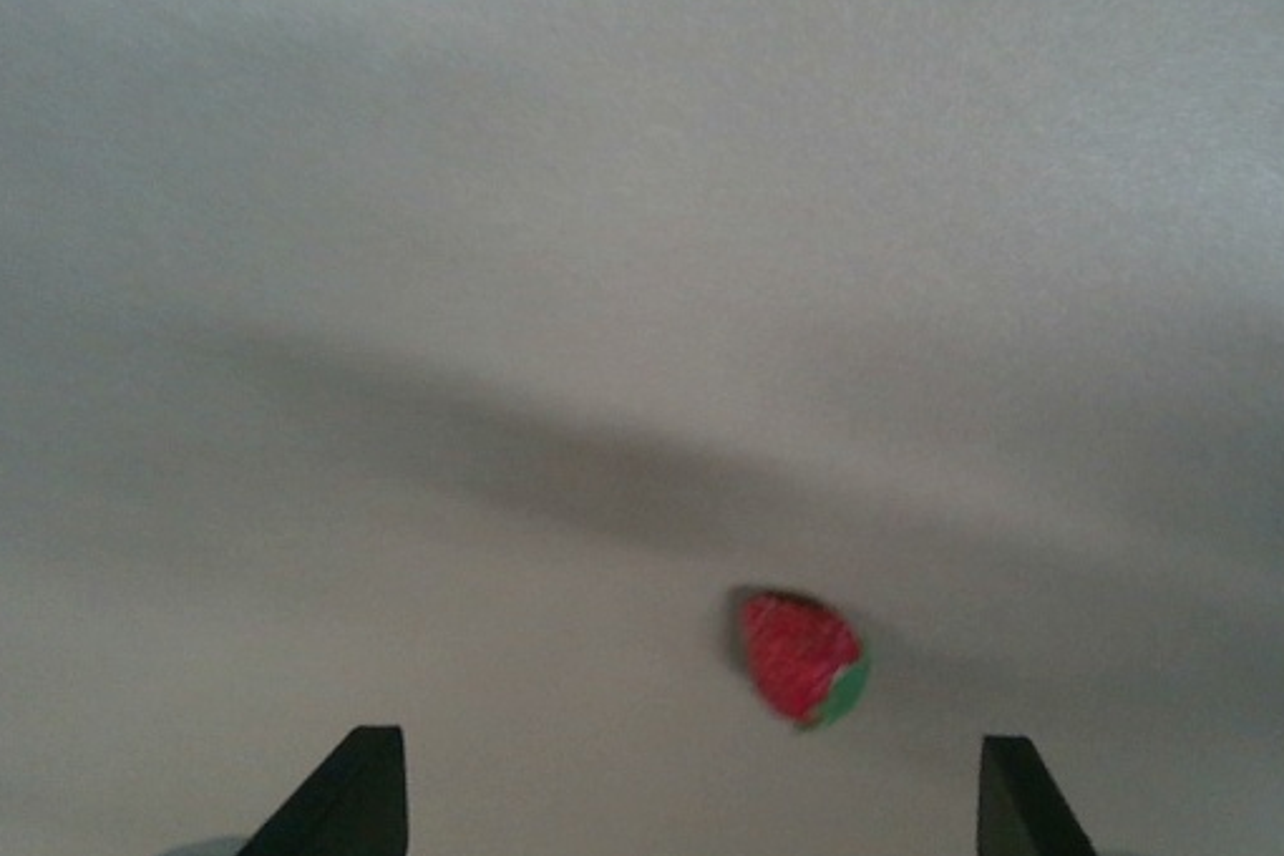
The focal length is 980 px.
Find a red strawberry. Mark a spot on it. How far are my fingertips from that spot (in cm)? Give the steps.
Where the fingertips would meet: pixel (694, 790), depth ≈ 16.4 cm
Red strawberry: pixel (806, 655), depth ≈ 25.2 cm
Ahead = object depth − fingertip depth = 25.2 − 16.4 = 8.8 cm
Right of the fingertips ≈ 2.4 cm
Down from the fingertips ≈ -0.2 cm
Straight-line distance = √(ahead² + right² + down²) = √(8.8² + 2.4² + (-0.2)²) = 9.1 cm
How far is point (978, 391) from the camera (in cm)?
24.3
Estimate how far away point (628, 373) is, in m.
0.242
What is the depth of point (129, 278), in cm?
23.7
